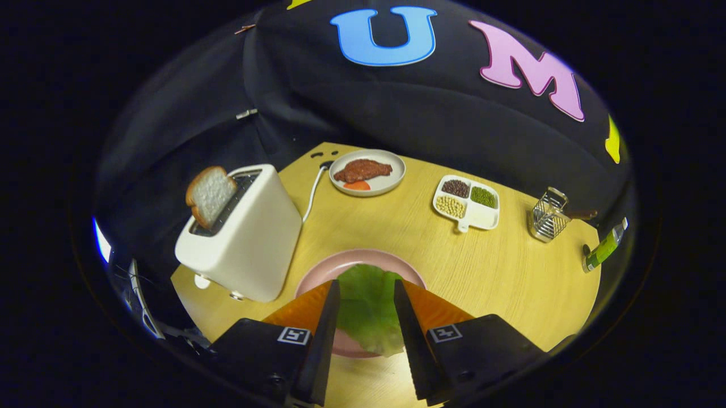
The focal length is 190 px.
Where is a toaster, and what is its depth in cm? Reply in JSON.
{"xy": [235, 254], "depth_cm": 17.4}
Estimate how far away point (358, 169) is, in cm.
47.0
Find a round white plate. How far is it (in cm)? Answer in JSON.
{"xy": [382, 183], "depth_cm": 45.5}
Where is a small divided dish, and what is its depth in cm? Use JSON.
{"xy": [480, 217], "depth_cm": 34.3}
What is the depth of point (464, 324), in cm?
6.5
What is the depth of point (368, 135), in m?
0.583
